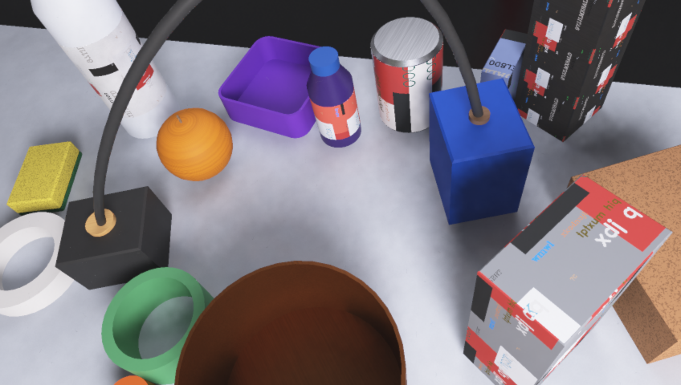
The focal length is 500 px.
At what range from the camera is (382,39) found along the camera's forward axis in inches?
20.25

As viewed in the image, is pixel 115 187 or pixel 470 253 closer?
pixel 470 253

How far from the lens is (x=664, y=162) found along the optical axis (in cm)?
43.8

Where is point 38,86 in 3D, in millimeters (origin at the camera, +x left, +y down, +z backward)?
(446, -157, -738)

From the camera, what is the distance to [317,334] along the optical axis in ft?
1.52

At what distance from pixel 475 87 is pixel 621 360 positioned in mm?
258

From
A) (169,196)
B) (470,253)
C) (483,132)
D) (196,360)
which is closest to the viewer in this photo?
(196,360)

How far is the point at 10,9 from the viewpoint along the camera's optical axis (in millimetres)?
2392

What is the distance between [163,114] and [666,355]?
0.58 meters

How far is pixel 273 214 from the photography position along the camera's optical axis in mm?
549

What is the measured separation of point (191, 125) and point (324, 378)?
294 mm

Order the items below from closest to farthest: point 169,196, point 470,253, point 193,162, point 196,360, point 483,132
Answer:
point 196,360
point 483,132
point 470,253
point 193,162
point 169,196

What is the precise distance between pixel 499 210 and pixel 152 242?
35.0 cm

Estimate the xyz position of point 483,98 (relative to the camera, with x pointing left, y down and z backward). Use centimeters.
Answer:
(-13.0, -8.5, -45.2)

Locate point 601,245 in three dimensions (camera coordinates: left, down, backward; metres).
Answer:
(-0.152, 0.031, -0.291)

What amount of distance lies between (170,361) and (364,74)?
0.41 m

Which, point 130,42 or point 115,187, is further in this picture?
point 115,187

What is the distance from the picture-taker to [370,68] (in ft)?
2.14

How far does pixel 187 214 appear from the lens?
1.861ft

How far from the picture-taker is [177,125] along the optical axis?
53.7cm

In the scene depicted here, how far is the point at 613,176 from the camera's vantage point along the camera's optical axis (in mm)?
438

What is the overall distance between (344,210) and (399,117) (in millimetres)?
123

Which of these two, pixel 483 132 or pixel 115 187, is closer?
pixel 483 132
